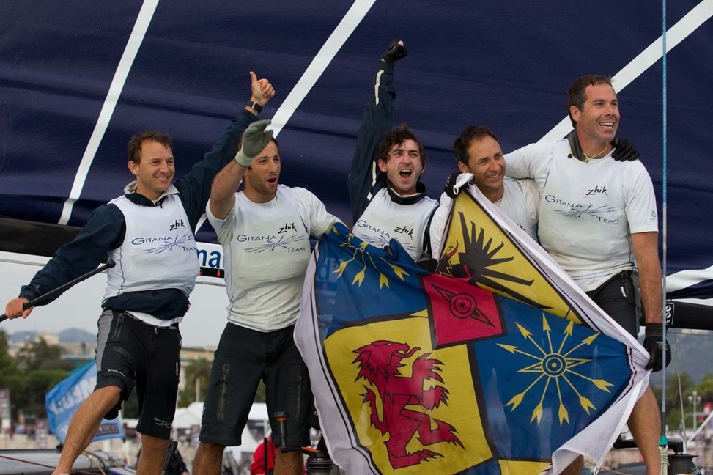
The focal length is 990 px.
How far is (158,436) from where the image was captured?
4.47m

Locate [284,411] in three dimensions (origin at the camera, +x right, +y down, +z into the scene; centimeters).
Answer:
(-31, 76, 430)

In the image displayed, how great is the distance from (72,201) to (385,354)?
192 centimetres

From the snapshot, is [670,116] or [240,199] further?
[670,116]

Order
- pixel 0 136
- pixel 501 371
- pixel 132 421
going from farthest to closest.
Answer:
pixel 132 421, pixel 0 136, pixel 501 371

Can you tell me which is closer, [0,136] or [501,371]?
[501,371]

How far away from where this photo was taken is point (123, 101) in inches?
201

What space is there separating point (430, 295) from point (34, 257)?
2.08 metres

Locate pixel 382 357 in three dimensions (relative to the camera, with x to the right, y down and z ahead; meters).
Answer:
(0.11, 0.51, 4.19)

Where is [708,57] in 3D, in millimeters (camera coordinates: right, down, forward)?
(1946, -993, 5478)

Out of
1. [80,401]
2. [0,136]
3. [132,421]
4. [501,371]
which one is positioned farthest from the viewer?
[132,421]

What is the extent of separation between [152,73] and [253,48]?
55cm

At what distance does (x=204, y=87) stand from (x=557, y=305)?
227cm

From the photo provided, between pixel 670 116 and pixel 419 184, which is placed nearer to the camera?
pixel 419 184

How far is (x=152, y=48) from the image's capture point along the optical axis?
515 centimetres

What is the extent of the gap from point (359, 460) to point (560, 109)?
2398mm

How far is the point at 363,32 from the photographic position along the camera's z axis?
17.5 ft

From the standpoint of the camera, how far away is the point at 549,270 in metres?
4.05

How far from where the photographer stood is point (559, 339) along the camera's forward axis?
13.2 feet

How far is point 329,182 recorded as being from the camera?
17.7 ft

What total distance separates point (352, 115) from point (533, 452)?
2227mm

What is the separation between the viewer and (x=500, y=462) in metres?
3.97

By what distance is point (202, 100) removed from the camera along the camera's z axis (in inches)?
206
